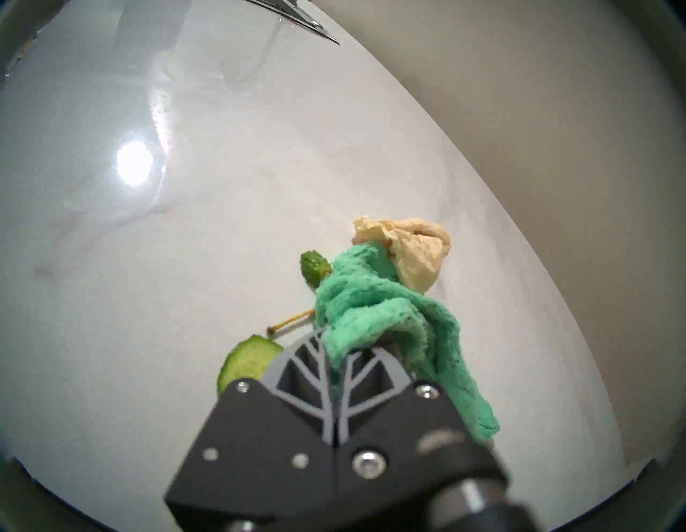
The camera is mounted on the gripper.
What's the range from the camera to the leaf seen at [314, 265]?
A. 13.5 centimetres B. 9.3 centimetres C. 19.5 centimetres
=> A.
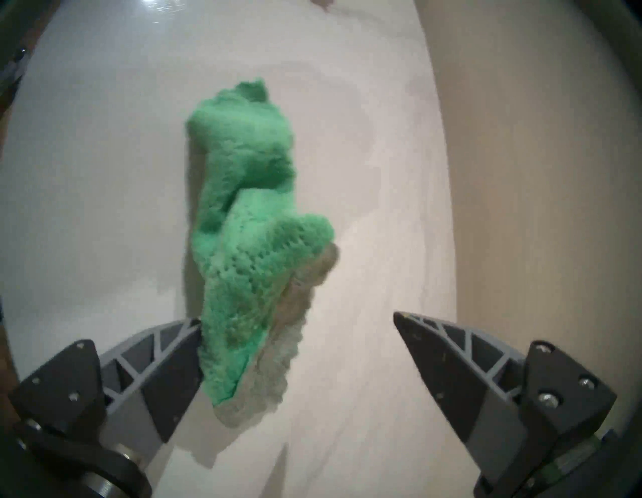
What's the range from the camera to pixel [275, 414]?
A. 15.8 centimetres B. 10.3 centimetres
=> A.
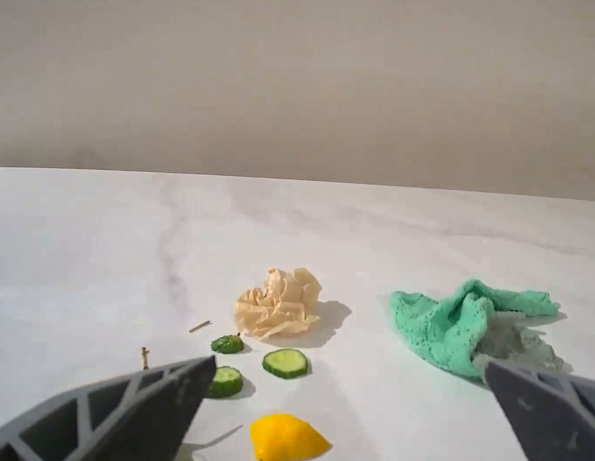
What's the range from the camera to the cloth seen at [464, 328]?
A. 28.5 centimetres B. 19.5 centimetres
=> A.
